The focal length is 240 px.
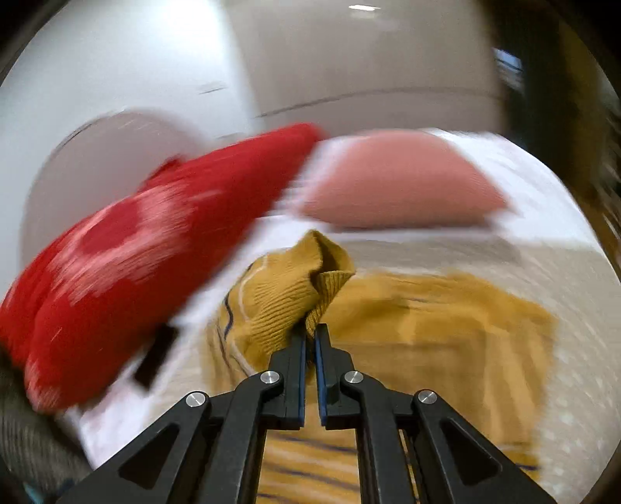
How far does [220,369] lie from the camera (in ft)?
0.93

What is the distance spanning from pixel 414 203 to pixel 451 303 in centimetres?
17.8

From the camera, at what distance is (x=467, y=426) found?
0.05 meters

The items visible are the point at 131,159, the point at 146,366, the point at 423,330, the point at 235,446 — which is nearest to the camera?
the point at 235,446

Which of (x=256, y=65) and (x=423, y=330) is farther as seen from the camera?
(x=256, y=65)

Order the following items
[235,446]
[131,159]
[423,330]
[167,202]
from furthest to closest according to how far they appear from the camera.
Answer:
[131,159], [167,202], [423,330], [235,446]

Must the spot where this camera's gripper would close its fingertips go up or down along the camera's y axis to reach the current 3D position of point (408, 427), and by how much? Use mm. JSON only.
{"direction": "down", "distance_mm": 18}

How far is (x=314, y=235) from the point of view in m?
0.14

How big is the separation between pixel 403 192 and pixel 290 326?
323 millimetres

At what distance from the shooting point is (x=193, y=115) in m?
1.33

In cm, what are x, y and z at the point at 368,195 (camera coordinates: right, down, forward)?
(10.5, -12.0, 37.4)

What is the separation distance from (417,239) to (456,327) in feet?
0.61

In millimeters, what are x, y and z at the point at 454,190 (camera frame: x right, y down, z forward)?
(234, -121, 309)

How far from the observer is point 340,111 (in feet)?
5.34

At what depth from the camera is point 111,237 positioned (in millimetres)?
336

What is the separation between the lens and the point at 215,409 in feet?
0.21

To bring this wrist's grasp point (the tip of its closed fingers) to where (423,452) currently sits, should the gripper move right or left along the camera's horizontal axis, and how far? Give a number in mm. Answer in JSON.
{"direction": "right", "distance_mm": 34}

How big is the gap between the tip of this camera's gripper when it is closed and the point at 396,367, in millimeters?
149

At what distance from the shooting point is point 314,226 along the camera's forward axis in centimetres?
49.8

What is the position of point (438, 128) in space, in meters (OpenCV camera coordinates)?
(1.032, -1.077, 1.406)

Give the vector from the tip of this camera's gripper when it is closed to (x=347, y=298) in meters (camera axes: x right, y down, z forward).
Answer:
(0.052, 0.003, 0.171)

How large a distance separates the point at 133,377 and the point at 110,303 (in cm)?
13.5

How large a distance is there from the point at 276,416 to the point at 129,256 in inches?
16.24

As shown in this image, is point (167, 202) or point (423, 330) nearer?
point (423, 330)

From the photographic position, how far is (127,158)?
3.118 feet

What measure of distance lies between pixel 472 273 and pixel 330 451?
296 mm

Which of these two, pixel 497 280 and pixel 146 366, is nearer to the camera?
pixel 497 280
